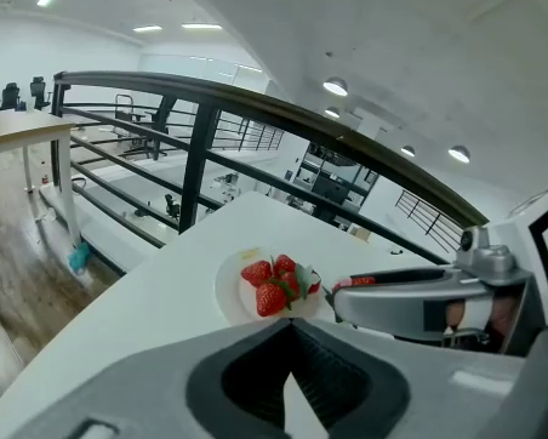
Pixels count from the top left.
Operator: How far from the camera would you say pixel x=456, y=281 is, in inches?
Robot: 3.0 in
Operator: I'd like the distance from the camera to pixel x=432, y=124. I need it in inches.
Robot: 152.0 in
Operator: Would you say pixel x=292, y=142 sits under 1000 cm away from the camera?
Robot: yes
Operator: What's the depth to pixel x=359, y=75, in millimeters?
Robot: 3948 mm
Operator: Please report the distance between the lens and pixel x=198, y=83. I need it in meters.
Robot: 0.520 m
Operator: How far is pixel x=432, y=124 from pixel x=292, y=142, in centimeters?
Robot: 528.3 cm
